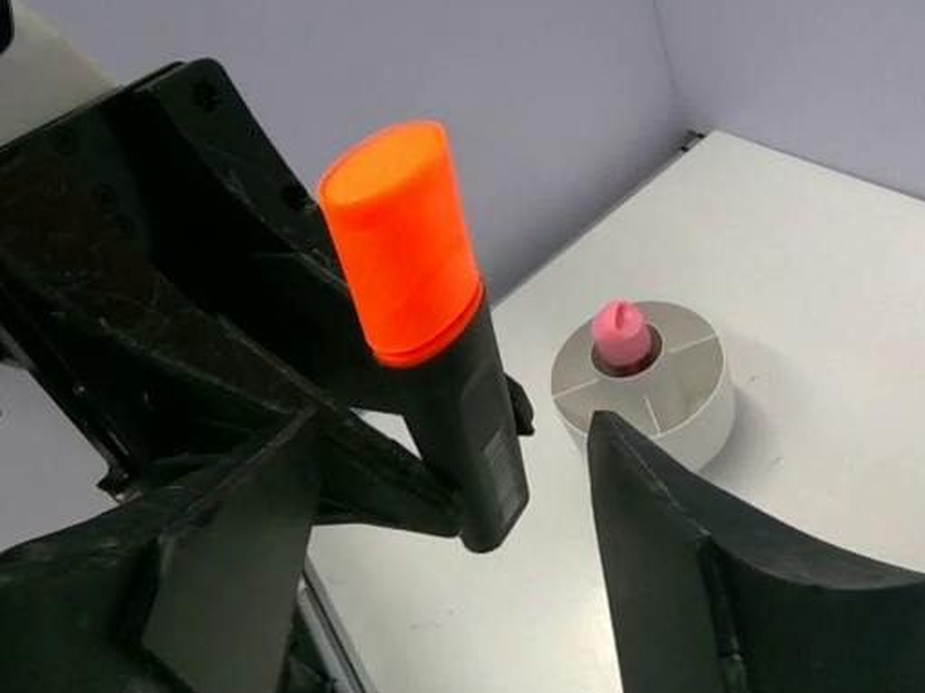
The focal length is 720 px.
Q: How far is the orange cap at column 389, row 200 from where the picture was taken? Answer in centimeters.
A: ~10.5 centimeters
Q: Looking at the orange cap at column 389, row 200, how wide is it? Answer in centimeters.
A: ~2.1 centimeters
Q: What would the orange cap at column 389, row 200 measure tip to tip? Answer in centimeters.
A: ~3.8 centimeters
